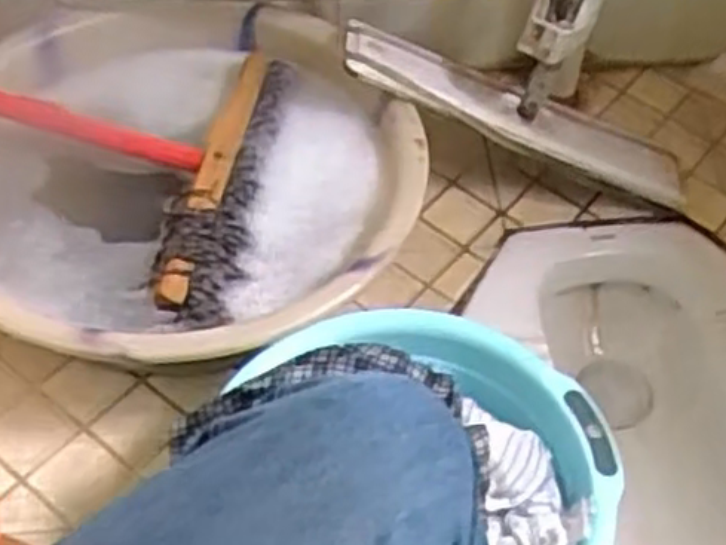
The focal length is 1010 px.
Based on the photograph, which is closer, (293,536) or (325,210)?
(293,536)

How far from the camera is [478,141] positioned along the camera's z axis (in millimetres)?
1135

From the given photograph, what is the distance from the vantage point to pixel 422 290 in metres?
1.13

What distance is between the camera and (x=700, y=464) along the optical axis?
1056 millimetres

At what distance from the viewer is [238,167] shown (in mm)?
1075

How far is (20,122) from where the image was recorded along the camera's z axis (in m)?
1.09

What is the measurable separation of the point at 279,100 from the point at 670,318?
0.53 metres

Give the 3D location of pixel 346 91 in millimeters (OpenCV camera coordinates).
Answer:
(-20, -219, 1217)

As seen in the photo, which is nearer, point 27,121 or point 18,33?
point 27,121

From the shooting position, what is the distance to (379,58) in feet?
3.60

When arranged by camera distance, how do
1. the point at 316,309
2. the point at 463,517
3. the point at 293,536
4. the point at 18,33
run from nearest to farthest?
the point at 293,536, the point at 463,517, the point at 316,309, the point at 18,33

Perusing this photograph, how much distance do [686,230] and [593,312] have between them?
0.506 feet

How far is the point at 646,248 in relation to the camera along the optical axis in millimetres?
1182

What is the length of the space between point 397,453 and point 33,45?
37.07 inches

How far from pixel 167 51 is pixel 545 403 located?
0.62 meters

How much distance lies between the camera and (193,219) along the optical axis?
3.349 ft

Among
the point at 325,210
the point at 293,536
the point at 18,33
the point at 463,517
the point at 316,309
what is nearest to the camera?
the point at 293,536

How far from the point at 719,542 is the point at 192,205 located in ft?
2.04

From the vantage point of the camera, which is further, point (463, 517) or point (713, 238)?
point (713, 238)

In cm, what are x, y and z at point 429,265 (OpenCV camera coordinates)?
(7.6, -0.9, 114.6)

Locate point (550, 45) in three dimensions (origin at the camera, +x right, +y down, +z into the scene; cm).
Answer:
(20.1, -24.5, 106.4)

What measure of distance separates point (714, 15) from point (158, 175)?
29.25 inches

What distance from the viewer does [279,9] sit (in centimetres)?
119.2
